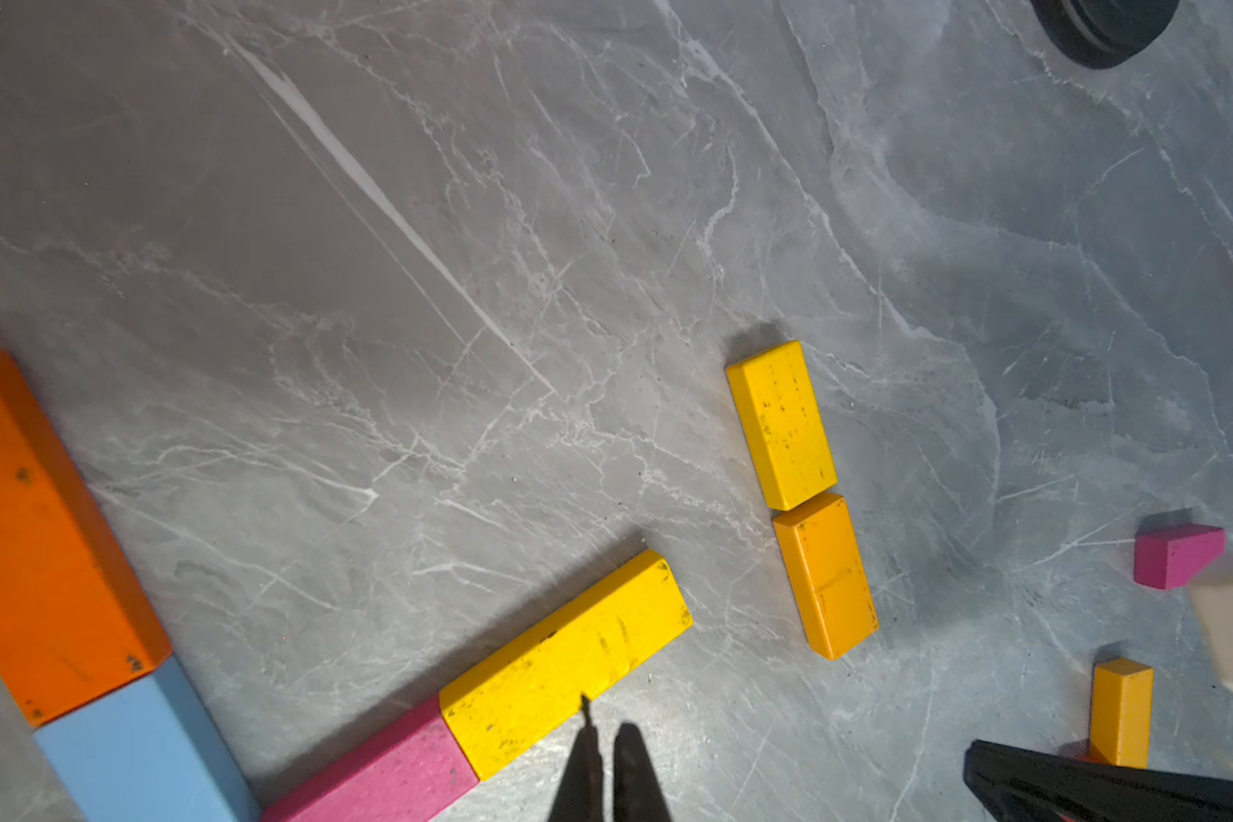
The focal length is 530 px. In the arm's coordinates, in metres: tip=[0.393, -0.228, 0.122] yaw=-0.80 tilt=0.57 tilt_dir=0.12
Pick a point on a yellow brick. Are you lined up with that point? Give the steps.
Yellow brick: at (567, 661)
Going straight down, the gripper lands at: (509, 594)
Error right in the image ≈ 0.018 m
Error up in the image ≈ -0.020 m
Image right, in the arm's axes = (cos(yaw), sin(yaw)) = (cos(-0.80), sin(-0.80)) = (0.697, -0.717)
Image up, in the arm's axes = (-sin(yaw), cos(yaw)) = (0.717, 0.697)
Move = error right * image right + error up * image up = 0.018 * (0.697, -0.717) + (-0.020) * (0.717, 0.697) = (-0.002, -0.027) m
New position = tip + move = (0.393, -0.228) + (-0.002, -0.027) = (0.391, -0.255) m
Length of the move = sqrt((-0.002)^2 + (-0.027)^2) = 0.027 m
Lined up (within 0.02 m)? 0.027 >= 0.02, so no
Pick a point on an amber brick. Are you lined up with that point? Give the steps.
Amber brick: at (828, 574)
Going straight down, the gripper lands at: (509, 594)
Error right in the image ≈ 0.133 m
Error up in the image ≈ -0.001 m
Image right, in the arm's axes = (cos(yaw), sin(yaw)) = (cos(-0.80), sin(-0.80)) = (0.697, -0.717)
Image up, in the arm's axes = (-sin(yaw), cos(yaw)) = (0.717, 0.697)
Move = error right * image right + error up * image up = 0.133 * (0.697, -0.717) + (-0.001) * (0.717, 0.697) = (0.092, -0.096) m
New position = tip + move = (0.393, -0.228) + (0.092, -0.096) = (0.485, -0.324) m
Length of the move = sqrt(0.092^2 + (-0.096)^2) = 0.133 m
Lined up (within 0.02 m)? 0.133 >= 0.02, so no
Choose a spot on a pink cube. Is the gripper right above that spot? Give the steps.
Pink cube: at (1175, 554)
Going straight down, the gripper lands at: (509, 594)
Error right in the image ≈ 0.392 m
Error up in the image ≈ -0.013 m (as if seen from straight overhead; perspective puts the point's pixel above the landing spot)
Image right, in the arm's axes = (cos(yaw), sin(yaw)) = (cos(-0.80), sin(-0.80)) = (0.697, -0.717)
Image up, in the arm's axes = (-sin(yaw), cos(yaw)) = (0.717, 0.697)
Move = error right * image right + error up * image up = 0.392 * (0.697, -0.717) + (-0.013) * (0.717, 0.697) = (0.264, -0.290) m
New position = tip + move = (0.393, -0.228) + (0.264, -0.290) = (0.657, -0.518) m
Length of the move = sqrt(0.264^2 + (-0.290)^2) = 0.392 m
Lined up (within 0.02 m)? 0.392 >= 0.02, so no
